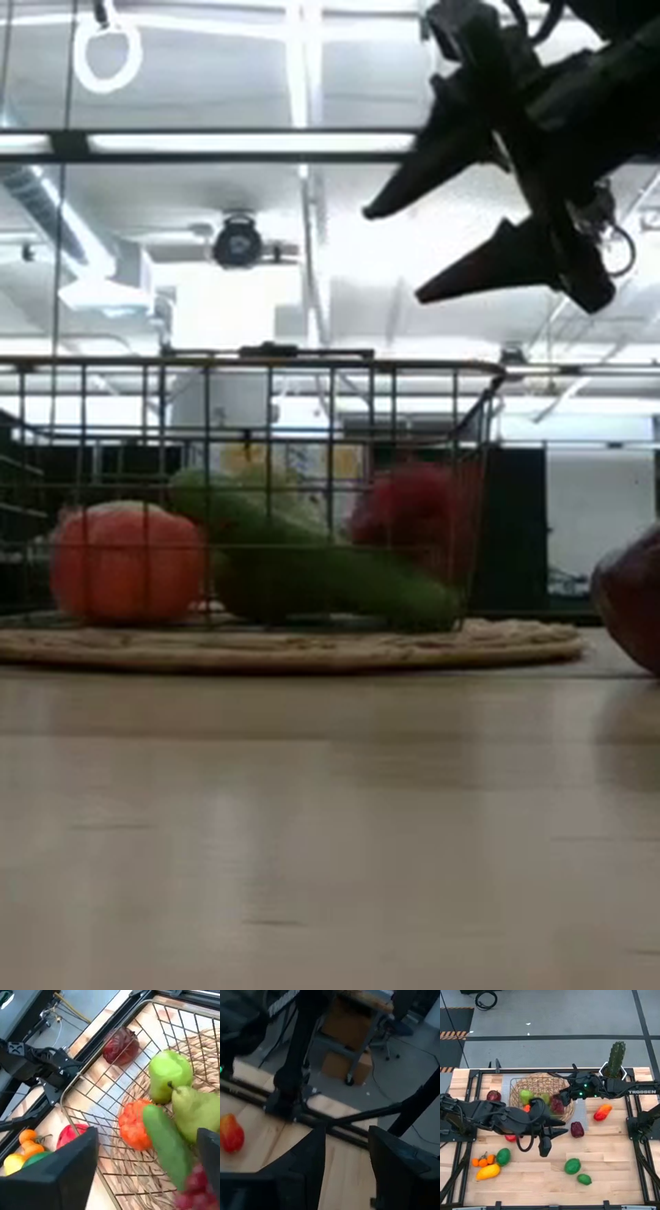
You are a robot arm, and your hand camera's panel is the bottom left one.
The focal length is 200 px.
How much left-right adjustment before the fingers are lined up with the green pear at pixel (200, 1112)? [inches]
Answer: 2.9 to the right
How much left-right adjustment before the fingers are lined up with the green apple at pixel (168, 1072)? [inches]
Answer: 1.8 to the right
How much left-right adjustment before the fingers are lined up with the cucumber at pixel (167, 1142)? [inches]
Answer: 1.4 to the right
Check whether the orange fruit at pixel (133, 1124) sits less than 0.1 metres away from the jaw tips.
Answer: No.
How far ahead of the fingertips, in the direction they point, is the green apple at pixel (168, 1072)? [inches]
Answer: 8.0
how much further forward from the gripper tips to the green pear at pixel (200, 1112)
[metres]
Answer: 0.123
